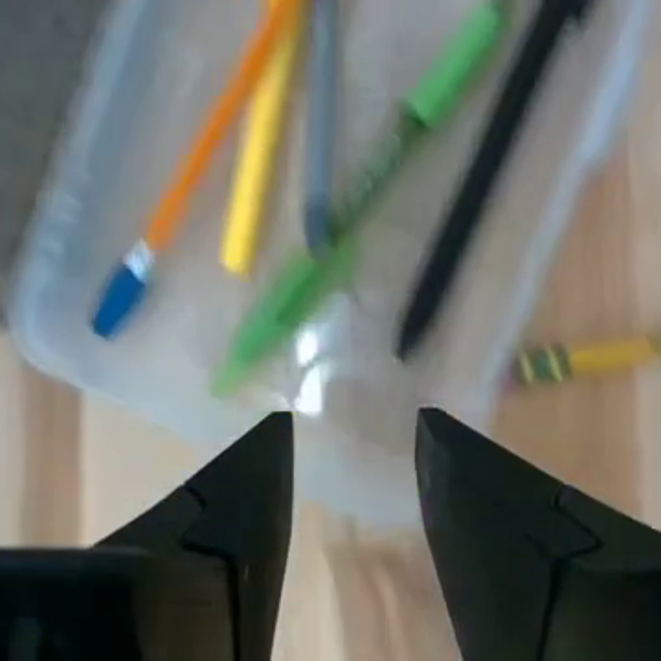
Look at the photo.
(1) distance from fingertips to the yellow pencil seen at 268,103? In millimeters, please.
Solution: around 112 millimeters
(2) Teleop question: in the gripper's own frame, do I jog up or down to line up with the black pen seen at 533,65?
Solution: up
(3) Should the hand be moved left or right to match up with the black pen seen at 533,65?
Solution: right
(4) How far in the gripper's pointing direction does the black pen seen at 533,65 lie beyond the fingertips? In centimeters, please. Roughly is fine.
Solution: around 8 centimeters
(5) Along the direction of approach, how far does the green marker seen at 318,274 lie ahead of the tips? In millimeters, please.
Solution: around 72 millimeters
